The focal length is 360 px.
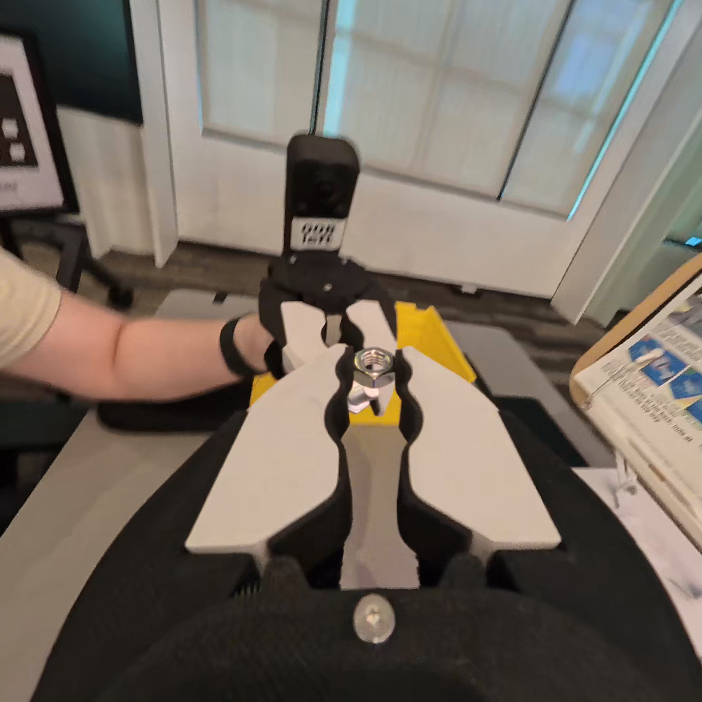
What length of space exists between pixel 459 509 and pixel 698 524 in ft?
1.19

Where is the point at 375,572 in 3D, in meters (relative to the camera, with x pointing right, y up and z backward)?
(0.025, -0.221, -0.343)

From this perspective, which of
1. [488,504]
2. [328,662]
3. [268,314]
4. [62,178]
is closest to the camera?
[328,662]

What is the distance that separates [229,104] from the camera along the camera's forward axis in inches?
97.62

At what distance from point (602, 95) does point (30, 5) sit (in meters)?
3.29

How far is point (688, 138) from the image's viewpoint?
93.30 inches

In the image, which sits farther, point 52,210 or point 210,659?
point 52,210

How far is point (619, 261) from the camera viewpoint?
298.2 centimetres

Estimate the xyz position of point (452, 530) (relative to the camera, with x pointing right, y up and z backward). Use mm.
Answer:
(19, -34, -63)

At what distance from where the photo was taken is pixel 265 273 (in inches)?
106.87

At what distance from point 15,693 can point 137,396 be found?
253mm

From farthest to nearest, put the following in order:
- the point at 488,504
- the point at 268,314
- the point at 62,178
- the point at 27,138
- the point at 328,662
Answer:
the point at 62,178, the point at 27,138, the point at 268,314, the point at 488,504, the point at 328,662

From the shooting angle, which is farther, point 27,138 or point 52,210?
point 52,210

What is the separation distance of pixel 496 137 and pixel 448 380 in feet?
10.66

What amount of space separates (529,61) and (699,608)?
10.611 feet

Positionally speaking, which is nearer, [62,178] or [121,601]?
[121,601]

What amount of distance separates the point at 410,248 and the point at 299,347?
2.98m

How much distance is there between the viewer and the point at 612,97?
2.63 meters

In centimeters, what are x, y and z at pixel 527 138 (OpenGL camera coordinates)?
(136.3, 161.9, -273.4)

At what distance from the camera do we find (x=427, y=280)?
324.1 centimetres

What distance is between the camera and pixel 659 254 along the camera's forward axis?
3.23 metres

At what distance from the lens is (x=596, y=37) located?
8.014ft

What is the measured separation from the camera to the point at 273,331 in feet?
0.72
